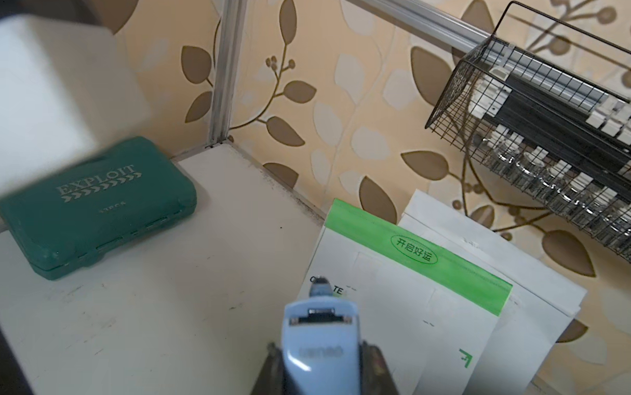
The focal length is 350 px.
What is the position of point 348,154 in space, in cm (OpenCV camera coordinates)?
(6.4, -7.8, 65.7)

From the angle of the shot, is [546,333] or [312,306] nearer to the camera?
[312,306]

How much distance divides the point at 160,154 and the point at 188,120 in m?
0.13

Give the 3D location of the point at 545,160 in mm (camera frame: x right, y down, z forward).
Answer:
(243, -37, 367)

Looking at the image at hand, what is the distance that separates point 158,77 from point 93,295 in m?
0.38

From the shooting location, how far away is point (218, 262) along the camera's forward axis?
1.971ft

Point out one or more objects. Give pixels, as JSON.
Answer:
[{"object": "stapler", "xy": [319, 338]}]

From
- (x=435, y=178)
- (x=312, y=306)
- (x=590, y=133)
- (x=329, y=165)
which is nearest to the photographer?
(x=312, y=306)

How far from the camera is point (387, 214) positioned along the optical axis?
0.67m

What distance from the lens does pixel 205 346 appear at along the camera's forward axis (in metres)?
0.50

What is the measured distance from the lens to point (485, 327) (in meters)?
0.36

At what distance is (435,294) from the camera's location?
1.230ft

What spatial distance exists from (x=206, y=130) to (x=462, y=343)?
68.2cm

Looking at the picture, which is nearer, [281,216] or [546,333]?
[546,333]

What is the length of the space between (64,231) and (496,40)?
0.65m

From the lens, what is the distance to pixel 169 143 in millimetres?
763

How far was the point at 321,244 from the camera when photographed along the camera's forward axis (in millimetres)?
382

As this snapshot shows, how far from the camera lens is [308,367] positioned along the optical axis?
0.09m
